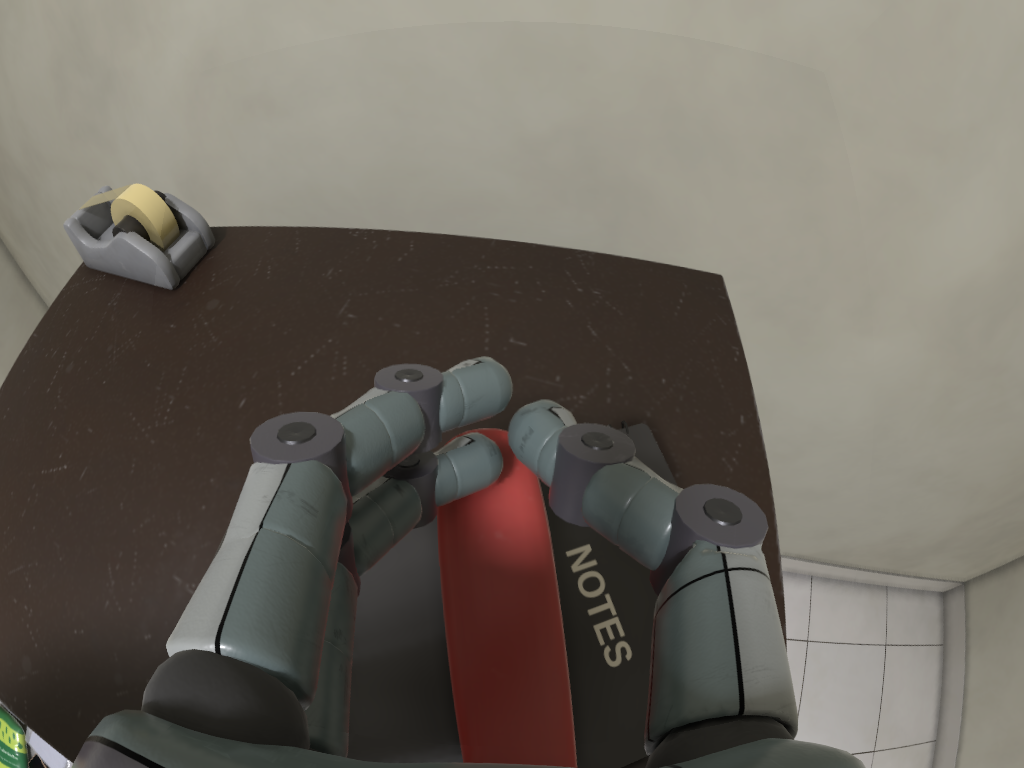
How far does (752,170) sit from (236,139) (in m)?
0.512

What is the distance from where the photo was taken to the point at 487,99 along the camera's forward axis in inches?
12.58

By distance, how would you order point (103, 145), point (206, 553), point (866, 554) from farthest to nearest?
point (866, 554), point (103, 145), point (206, 553)

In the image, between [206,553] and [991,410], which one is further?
[991,410]

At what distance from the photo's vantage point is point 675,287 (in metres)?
0.310

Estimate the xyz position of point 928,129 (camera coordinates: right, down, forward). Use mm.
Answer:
(314, -192, 207)

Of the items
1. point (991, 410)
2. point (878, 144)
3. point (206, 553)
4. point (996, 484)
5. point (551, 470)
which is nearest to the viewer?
point (551, 470)

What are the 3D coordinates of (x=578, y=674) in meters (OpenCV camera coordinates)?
(0.027, 0.118, 0.160)

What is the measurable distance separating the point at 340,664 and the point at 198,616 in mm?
31

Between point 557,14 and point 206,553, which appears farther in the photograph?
point 557,14

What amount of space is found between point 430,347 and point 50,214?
42.34 inches

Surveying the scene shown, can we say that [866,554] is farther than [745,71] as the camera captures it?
Yes

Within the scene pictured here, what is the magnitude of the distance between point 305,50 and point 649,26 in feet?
0.943

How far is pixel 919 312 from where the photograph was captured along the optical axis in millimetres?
331

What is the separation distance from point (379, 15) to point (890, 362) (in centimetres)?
60.1

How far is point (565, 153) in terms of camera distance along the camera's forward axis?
0.343 metres

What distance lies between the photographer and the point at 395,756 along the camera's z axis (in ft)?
0.444

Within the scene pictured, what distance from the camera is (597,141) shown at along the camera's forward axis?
1.071ft

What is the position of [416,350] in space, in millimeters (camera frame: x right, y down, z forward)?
(-55, -19, 261)

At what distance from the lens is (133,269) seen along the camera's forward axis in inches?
10.54

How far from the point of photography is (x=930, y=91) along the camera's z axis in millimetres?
185

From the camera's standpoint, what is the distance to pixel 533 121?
327 mm

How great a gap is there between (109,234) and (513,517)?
426 mm
